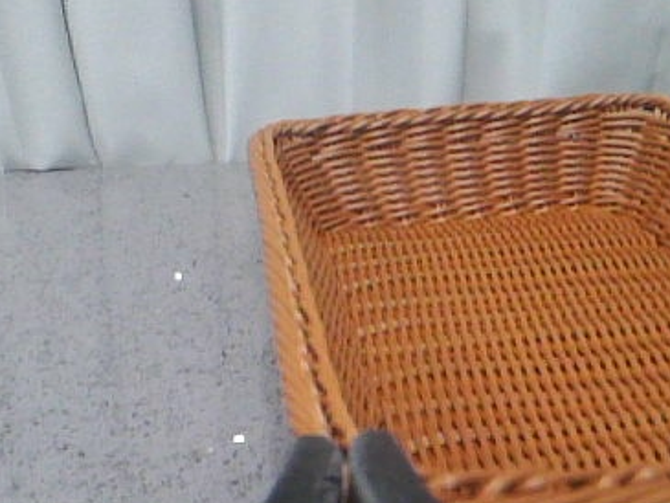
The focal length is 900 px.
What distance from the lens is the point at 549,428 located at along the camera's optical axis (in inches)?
12.36

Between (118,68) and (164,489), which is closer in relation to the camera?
(164,489)

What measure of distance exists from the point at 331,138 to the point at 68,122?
22.2 cm

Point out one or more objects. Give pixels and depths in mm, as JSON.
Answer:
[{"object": "brown basket", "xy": [577, 342], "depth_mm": 370}]

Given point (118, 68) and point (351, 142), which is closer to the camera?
point (351, 142)

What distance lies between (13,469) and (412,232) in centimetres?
24.1

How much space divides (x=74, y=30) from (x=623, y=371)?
1.361 feet

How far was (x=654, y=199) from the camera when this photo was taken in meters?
0.48

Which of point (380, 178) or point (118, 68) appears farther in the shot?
point (118, 68)

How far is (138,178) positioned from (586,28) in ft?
1.04

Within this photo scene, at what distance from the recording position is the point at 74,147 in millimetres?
625

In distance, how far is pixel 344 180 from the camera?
0.49 meters

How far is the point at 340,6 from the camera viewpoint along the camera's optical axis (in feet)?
1.98

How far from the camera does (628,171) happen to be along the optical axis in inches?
19.75

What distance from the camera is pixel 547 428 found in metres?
0.31

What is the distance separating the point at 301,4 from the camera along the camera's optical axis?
0.60 metres

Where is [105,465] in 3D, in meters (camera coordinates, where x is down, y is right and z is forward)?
(0.076, -0.082, 0.322)

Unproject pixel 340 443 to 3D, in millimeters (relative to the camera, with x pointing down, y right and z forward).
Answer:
(46, 1, 213)
